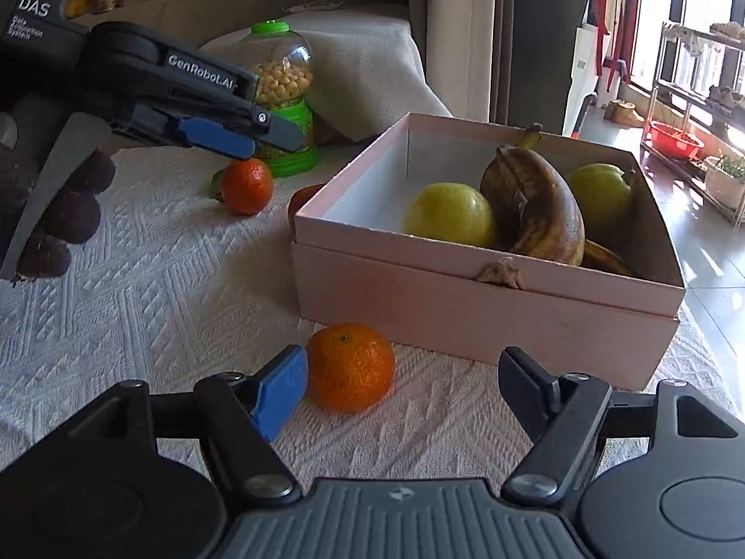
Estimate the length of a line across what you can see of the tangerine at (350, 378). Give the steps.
True size: about 4.1 cm
Endpoints: (350, 323), (351, 413)
Size in the image = sqrt((351 - 350)^2 + (413 - 323)^2) = 90 px
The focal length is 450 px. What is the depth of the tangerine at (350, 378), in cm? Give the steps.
Depth = focal length * true size / size in the image = 450 * 4.1 / 90 = 20.5 cm
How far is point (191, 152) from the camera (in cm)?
47.4
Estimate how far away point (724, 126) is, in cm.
175.9
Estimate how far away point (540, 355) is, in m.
0.213
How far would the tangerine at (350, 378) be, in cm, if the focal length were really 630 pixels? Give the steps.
Depth = focal length * true size / size in the image = 630 * 4.1 / 90 = 28.7 cm
